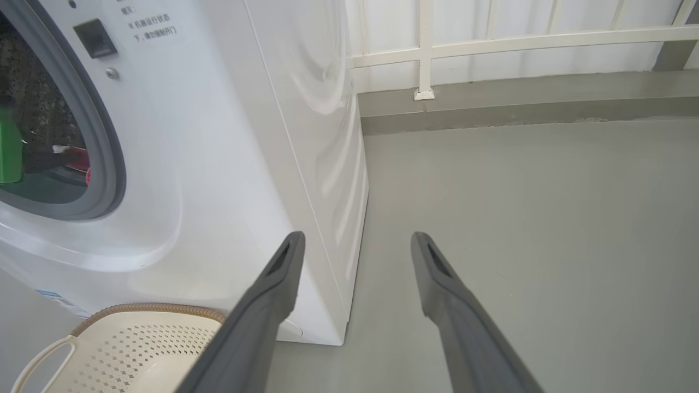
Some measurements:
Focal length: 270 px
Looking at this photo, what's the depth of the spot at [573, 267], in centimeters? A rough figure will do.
The camera is 52 centimeters from the spot at [573, 267].
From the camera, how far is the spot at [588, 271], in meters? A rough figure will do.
About 0.51 meters from the camera.
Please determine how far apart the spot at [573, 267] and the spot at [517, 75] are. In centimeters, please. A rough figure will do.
My estimate is 92 centimeters.
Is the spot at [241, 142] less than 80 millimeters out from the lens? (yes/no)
no
